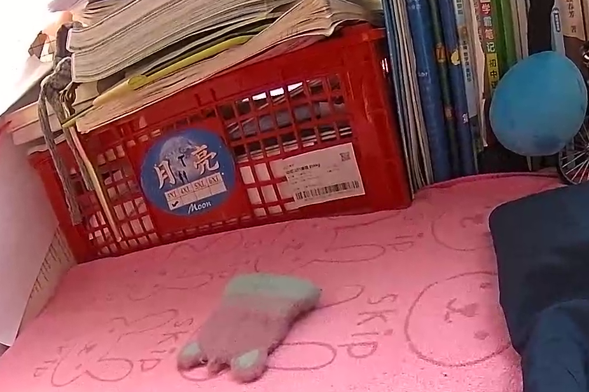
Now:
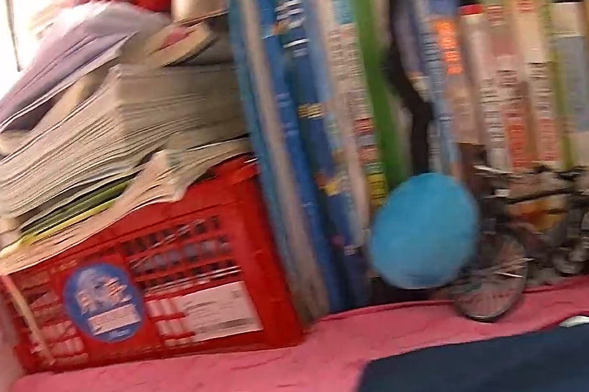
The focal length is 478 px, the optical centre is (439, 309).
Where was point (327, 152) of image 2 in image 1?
[453, 26]
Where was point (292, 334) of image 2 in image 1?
[401, 196]
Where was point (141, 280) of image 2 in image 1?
[238, 145]
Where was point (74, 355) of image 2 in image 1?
[142, 235]
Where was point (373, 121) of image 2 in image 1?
[491, 6]
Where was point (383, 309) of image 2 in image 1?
[492, 178]
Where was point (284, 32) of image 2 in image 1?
out of view
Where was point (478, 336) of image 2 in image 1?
out of view
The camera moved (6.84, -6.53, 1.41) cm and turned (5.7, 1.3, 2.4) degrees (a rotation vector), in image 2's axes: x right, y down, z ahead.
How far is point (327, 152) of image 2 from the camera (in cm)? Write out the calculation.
Match in image 1: (453, 26)
Lens distortion: too large to triangulate
Estimated depth ≈ 30.0 cm
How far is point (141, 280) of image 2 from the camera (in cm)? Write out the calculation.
Match in image 1: (238, 145)
Lens distortion: too large to triangulate
Estimated depth ≈ 33.0 cm
